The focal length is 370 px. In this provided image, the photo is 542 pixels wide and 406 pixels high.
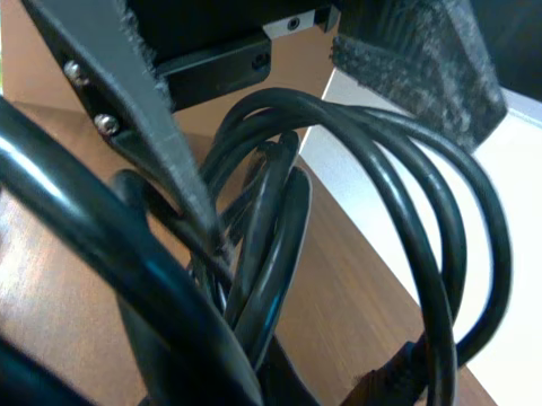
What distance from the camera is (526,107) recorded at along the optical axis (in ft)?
1.986

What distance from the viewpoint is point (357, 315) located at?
635 millimetres

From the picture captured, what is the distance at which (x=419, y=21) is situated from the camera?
0.348 ft

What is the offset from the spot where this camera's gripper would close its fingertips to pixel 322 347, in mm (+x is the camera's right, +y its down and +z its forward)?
(82, 178, 450)

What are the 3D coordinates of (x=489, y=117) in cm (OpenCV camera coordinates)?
(5.5, -2.1, 9.7)

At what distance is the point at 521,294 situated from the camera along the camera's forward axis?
0.568 meters

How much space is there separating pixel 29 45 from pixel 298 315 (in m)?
0.825

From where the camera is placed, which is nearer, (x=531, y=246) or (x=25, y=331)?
(x=25, y=331)

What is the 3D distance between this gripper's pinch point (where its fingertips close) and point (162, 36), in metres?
0.104

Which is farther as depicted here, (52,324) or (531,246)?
(531,246)

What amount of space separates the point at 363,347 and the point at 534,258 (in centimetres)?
27.9

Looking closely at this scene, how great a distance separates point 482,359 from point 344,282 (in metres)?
0.239

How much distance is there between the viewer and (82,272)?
19.60 inches

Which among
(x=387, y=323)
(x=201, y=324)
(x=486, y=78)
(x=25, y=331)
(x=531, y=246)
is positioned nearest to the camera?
(x=201, y=324)

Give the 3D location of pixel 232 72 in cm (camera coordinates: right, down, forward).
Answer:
(-1.6, -5.2, 14.4)

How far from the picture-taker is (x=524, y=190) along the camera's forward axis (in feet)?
1.913

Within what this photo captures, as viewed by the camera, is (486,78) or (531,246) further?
(531,246)

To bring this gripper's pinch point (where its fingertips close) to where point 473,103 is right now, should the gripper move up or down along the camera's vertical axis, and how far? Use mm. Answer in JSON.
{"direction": "up", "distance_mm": 60}

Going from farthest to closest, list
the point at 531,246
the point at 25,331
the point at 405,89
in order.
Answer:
the point at 531,246, the point at 25,331, the point at 405,89

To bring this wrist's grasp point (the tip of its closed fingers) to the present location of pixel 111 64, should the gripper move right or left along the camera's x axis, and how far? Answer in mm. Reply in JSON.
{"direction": "left", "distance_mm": 27}

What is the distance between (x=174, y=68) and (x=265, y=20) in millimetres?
41

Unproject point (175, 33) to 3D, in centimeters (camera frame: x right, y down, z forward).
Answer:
(-3.4, -6.1, 12.9)

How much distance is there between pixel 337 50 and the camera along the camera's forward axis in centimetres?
14.9

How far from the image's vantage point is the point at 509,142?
24.03 inches

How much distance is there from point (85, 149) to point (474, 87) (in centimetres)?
81.7

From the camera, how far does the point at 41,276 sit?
1.533 ft

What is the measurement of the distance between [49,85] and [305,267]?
0.742 meters
